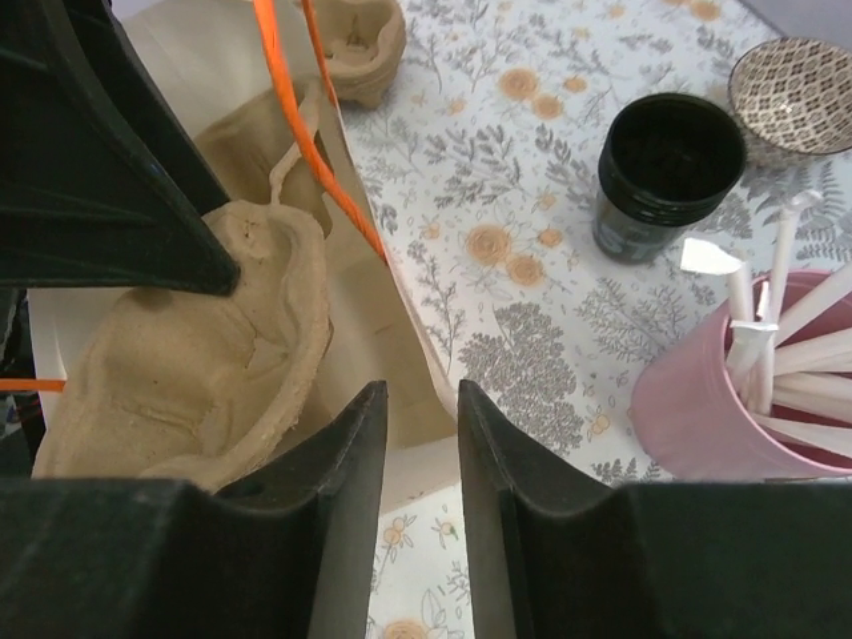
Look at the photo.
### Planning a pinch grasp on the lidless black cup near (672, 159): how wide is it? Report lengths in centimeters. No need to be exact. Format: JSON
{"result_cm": 9}

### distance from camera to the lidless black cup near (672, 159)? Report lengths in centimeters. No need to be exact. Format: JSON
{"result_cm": 40}

